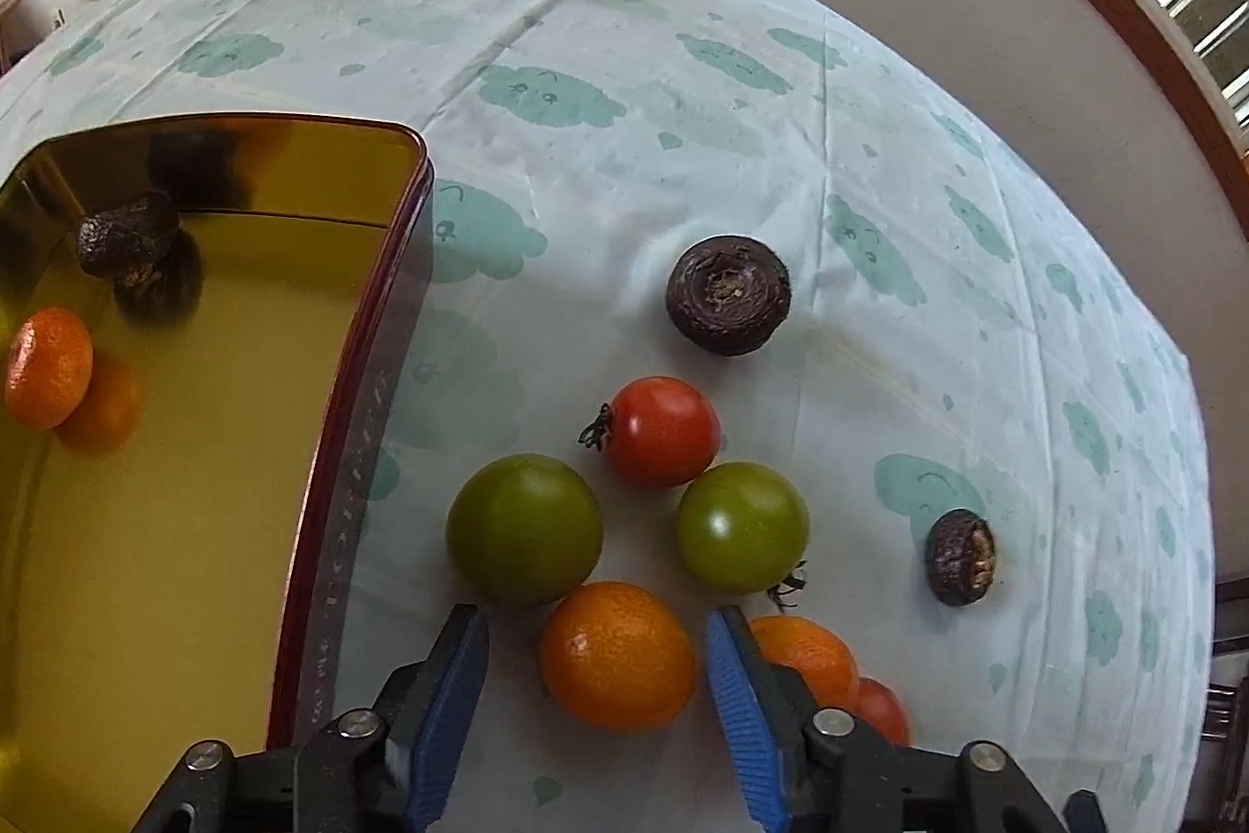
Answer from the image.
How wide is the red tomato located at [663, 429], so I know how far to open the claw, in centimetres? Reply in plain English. To grasp the red tomato located at [663, 429], the gripper must open about 3.1 cm.
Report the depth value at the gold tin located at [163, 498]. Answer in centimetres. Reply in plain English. The estimated depth of the gold tin located at [163, 498] from the camera is 12.2 cm.
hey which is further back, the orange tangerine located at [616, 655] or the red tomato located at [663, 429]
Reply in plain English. Of the orange tangerine located at [616, 655] and the red tomato located at [663, 429], the camera is farther from the red tomato.
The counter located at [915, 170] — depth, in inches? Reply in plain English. Looking through the camera, the counter located at [915, 170] is about 10.2 in away.
